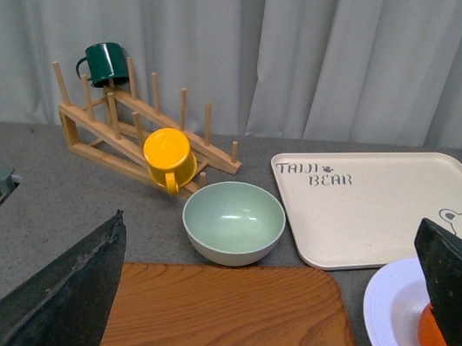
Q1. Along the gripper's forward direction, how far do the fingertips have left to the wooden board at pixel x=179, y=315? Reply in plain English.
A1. Estimated 170 mm.

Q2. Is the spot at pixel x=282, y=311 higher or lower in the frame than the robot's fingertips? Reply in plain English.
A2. In the frame, the spot at pixel x=282, y=311 appears lower than the robot's fingertips.

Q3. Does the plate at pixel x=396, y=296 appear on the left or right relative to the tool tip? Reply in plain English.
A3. Right for the plate at pixel x=396, y=296.

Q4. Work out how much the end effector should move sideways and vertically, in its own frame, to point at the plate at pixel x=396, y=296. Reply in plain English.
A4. The alignment correction needed for the plate at pixel x=396, y=296 in the tool frame is 178 mm to the right and 270 mm down.

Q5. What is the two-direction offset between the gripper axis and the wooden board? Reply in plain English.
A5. Needs 73 mm to the left and 270 mm down to point at the wooden board.

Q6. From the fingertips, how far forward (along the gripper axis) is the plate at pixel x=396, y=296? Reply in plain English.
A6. That'd be 195 mm.

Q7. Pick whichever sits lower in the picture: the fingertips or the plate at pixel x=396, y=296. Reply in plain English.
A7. The plate at pixel x=396, y=296 is lower in the picture.

